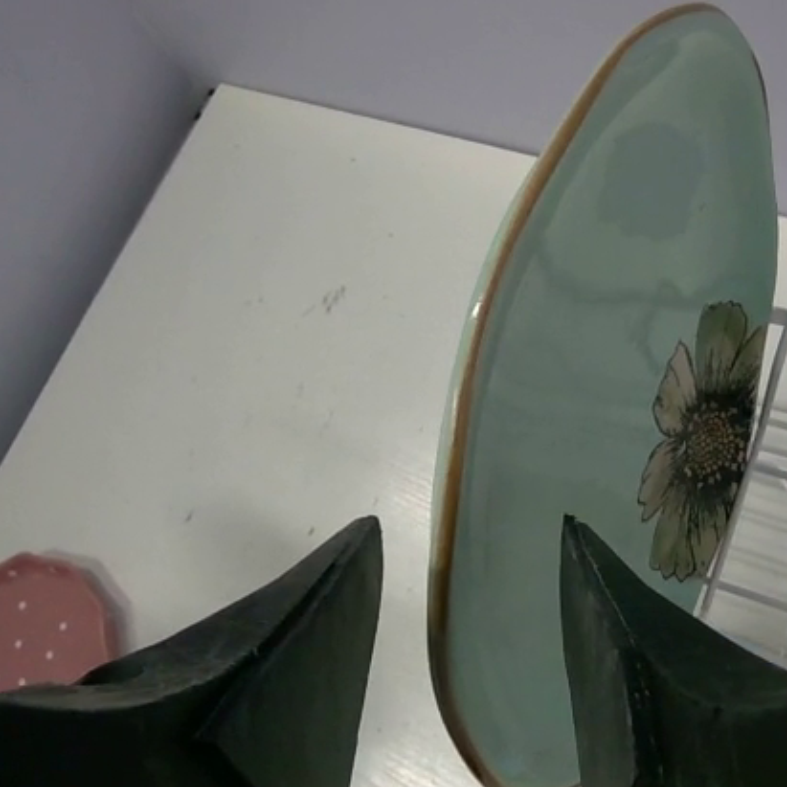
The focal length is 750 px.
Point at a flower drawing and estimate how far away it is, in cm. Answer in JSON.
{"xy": [705, 391], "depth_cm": 26.0}
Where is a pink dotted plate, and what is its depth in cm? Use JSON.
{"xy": [29, 621], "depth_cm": 62.2}
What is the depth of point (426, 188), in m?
0.642
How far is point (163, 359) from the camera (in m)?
0.673
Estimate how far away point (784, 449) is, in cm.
49.3
